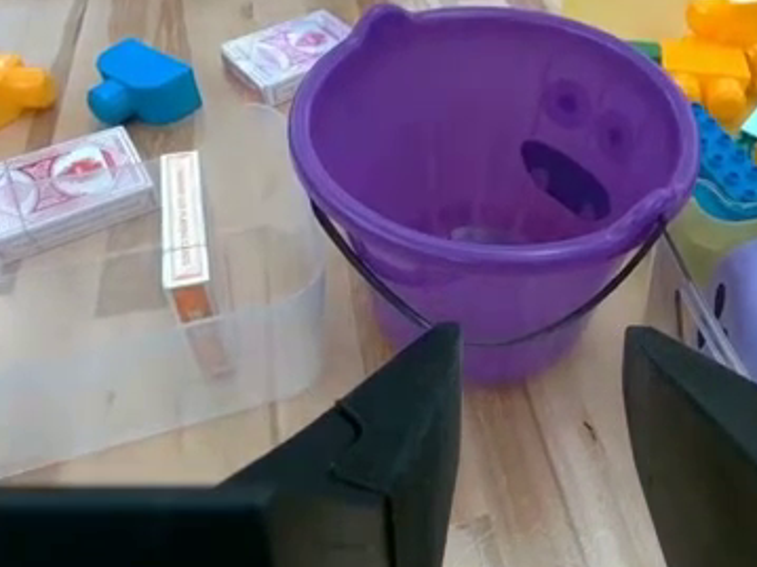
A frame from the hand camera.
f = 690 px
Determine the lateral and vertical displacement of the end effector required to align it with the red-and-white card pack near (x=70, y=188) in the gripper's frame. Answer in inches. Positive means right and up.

[-9.9, -2.3]

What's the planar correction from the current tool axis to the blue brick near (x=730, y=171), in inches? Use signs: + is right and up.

[+5.3, -2.0]

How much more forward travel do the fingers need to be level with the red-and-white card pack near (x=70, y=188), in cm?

28.5

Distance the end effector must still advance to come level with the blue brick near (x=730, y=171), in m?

0.290

